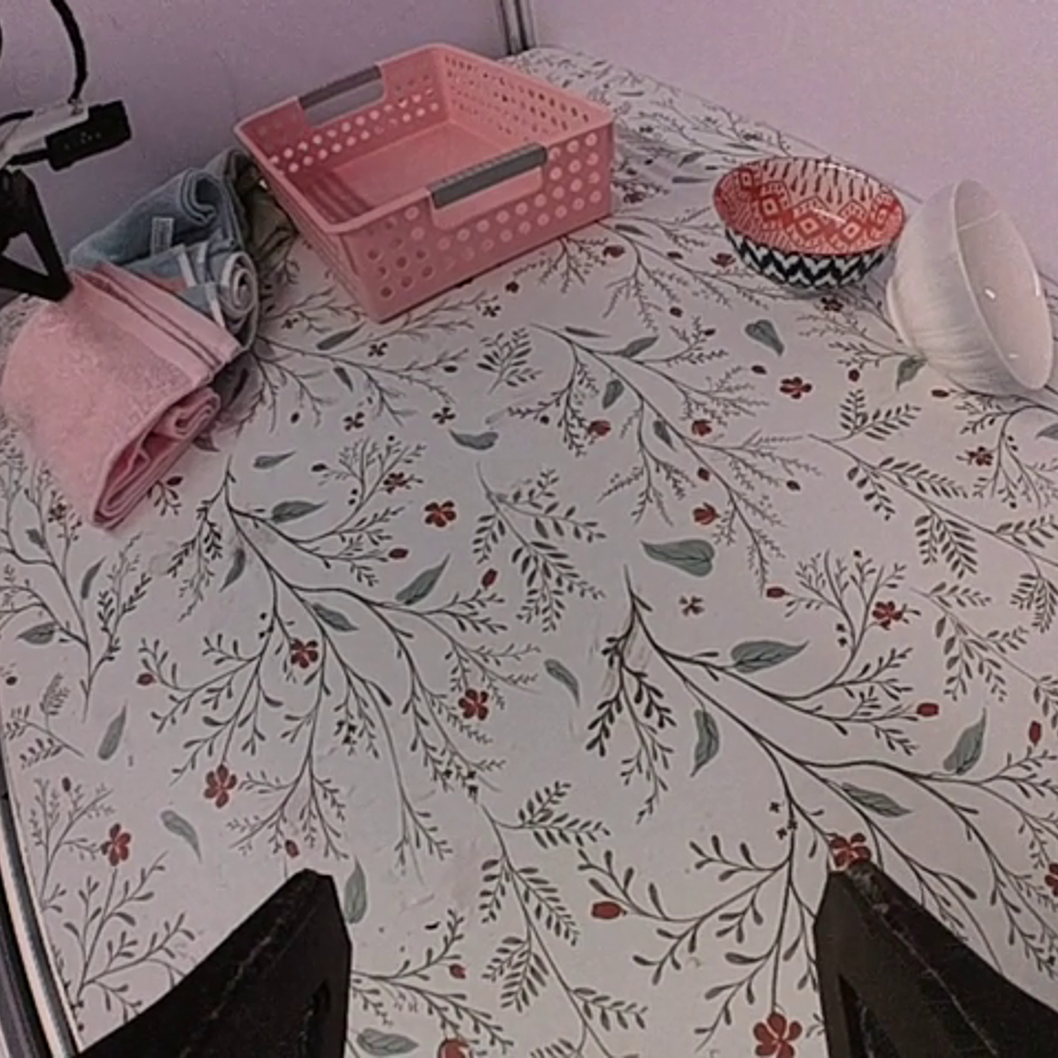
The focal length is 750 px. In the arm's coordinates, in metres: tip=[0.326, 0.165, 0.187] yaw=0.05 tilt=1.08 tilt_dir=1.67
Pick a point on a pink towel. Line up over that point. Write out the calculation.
Pink towel: pixel (106, 391)
Where the gripper would land: (632, 967)
Gap right in the image ≈ -0.291 m
Gap up in the image ≈ 0.287 m
Image right, in the arm's axes = (cos(yaw), sin(yaw)) = (cos(0.05), sin(0.05)) = (0.999, 0.050)
Image up, in the arm's axes = (-sin(yaw), cos(yaw)) = (-0.050, 0.999)
Move = gap right · image right + gap up · image up = -0.291 · (0.999, 0.050) + 0.287 · (-0.050, 0.999) = (-0.305, 0.272) m
Goal = tip + move = (0.326, 0.165) + (-0.305, 0.272) = (0.021, 0.437) m
Distance to move = √((-0.305)² + 0.272²) = 0.409 m
Already lined up (within 0.02 m)? 0.409 ≥ 0.02, so no
